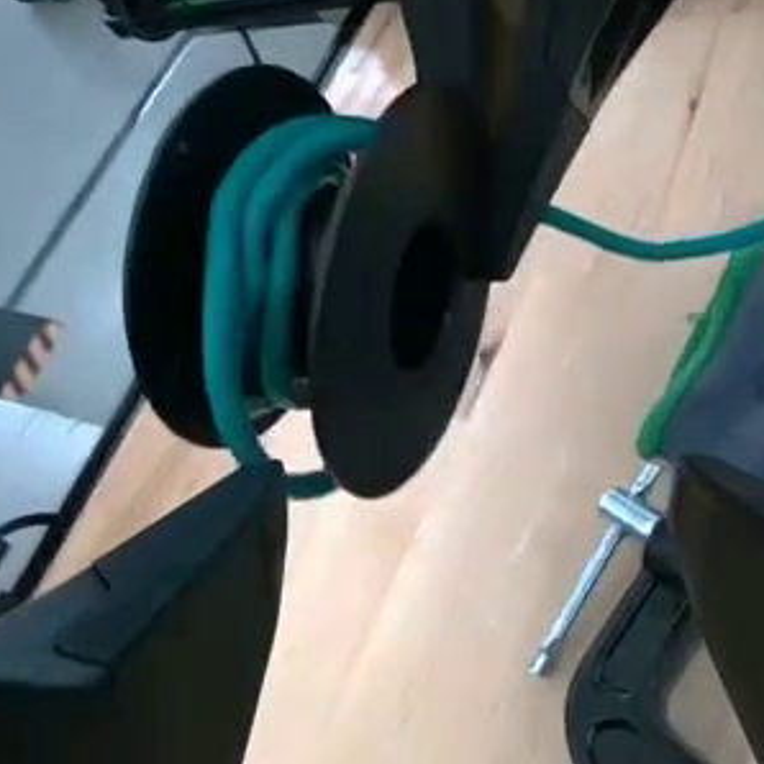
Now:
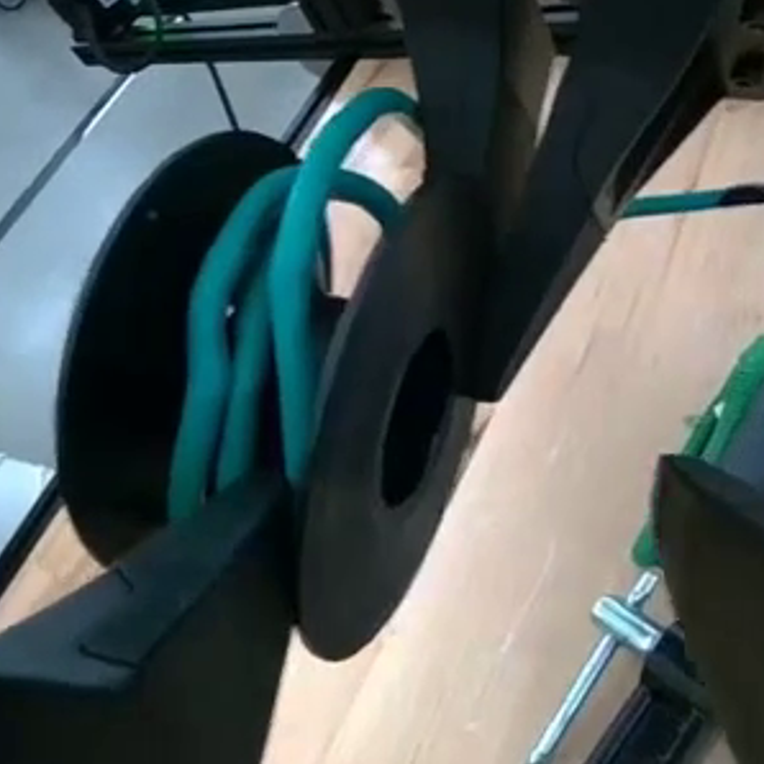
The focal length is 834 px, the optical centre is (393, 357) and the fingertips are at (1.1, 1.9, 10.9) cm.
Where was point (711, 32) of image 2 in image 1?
out of view
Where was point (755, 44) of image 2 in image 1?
out of view
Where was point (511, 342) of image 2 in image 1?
[511, 223]
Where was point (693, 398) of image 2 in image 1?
[696, 295]
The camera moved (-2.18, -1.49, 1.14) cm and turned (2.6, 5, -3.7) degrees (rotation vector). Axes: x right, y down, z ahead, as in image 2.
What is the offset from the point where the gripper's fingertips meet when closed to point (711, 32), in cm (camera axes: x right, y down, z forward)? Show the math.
In image 1: out of view, so can't triangulate
Depth ≈ 12.3 cm
Right of the camera = (x - centre x) * depth / focal length = (711 - 393) * 12.3 / 834 = 4.7 cm
Down from the camera = (y - centre y) * depth / focal length = (32 - 357) * 12.3 / 834 = -4.8 cm
Offset = (right, down, depth) - fingertips = (4.7, -4.8, 12.3) - (1.1, 1.9, 10.9) = (3.6, -6.7, 1.4) cm
Would closing now pinch that exact spot? no
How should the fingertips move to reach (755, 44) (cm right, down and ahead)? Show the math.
In image 1: out of view, so can't triangulate
Depth ≈ 13.1 cm
Right of the camera = (x - centre x) * depth / focal length = (755 - 393) * 13.1 / 834 = 5.7 cm
Down from the camera = (y - centre y) * depth / focal length = (44 - 357) * 13.1 / 834 = -4.9 cm
Offset = (right, down, depth) - fingertips = (5.7, -4.9, 13.1) - (1.1, 1.9, 10.9) = (4.6, -6.8, 2.2) cm
Would closing now pinch that exact spot? no
